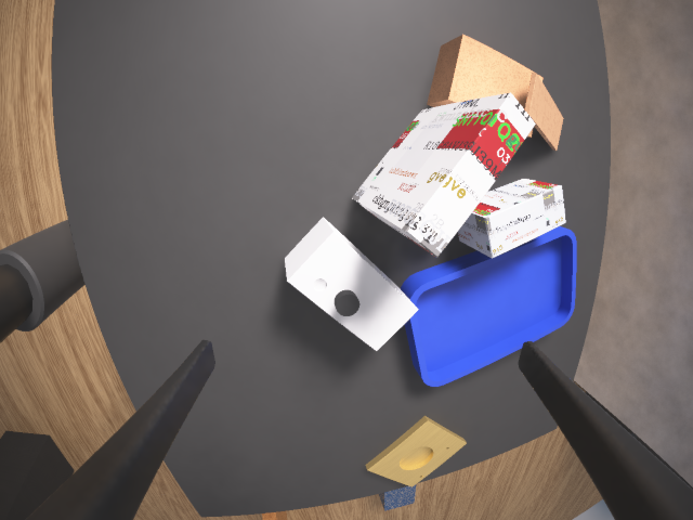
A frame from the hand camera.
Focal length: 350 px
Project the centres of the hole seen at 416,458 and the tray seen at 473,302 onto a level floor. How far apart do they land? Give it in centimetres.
24

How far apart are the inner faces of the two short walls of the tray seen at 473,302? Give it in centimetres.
21

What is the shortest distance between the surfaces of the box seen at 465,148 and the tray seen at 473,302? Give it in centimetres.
7

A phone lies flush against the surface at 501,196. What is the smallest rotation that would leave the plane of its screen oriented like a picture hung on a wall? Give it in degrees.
0

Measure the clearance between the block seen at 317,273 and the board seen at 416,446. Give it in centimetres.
17

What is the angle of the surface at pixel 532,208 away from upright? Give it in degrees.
90

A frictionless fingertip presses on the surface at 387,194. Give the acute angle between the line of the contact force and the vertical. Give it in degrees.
90

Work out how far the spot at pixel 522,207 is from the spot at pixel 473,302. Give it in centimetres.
12

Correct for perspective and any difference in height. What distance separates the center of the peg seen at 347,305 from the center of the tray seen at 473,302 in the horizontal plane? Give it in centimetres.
19

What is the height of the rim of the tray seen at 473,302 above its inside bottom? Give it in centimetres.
2

